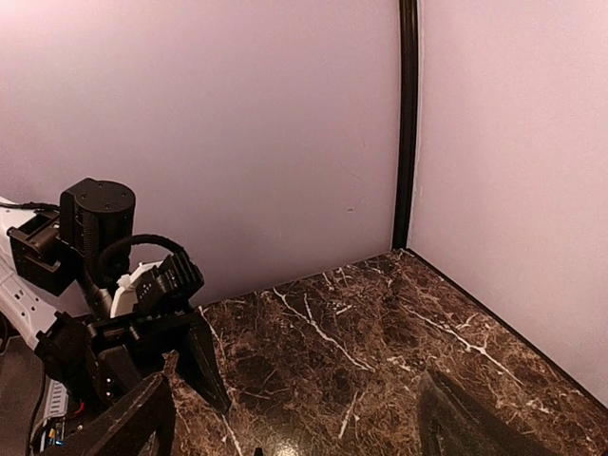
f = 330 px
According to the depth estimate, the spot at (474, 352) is 479 millimeters from the camera.
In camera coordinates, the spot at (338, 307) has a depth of 620 millimeters.
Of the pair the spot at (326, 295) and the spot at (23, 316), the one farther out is the spot at (326, 295).
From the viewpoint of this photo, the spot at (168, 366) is 497 millimeters away.
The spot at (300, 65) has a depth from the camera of 574 millimeters.
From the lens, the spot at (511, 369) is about 431 millimeters away.
